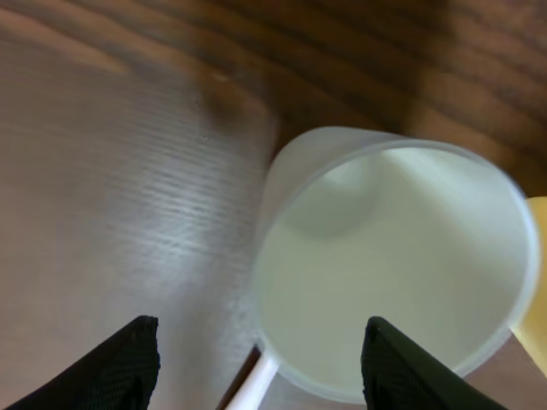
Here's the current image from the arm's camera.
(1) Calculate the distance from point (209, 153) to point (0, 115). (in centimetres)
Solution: 9.1 cm
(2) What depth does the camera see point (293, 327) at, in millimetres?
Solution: 120 mm
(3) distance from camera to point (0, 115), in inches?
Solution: 6.0 in
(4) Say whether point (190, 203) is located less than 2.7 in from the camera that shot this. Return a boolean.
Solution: False
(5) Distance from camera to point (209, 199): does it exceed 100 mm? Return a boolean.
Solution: True
